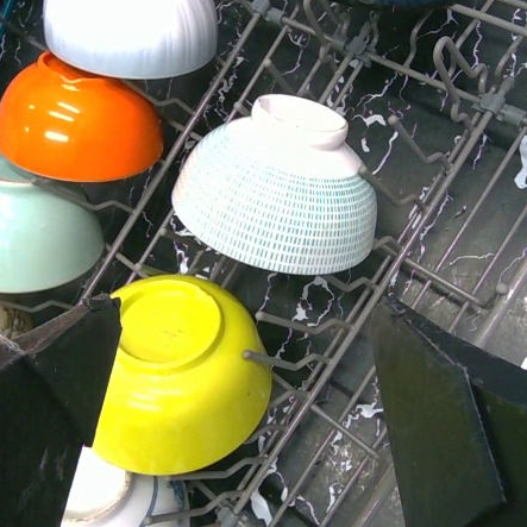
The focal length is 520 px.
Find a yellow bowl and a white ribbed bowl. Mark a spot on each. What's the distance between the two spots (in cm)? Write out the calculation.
Yellow bowl: at (188, 393), depth ~ 24.4 cm
White ribbed bowl: at (129, 6), depth ~ 31.7 cm
Gap in the image plane ~ 22.3 cm
Depth gap = 31.7 - 24.4 = 7.3 cm
Total distance = sqrt(gap in the image plane**2 + depth gap**2) = sqrt(22.3**2 + 7.3**2) = 23.5 cm
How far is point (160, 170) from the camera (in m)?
0.408
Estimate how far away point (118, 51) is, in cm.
31.9
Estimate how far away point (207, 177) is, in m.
0.248
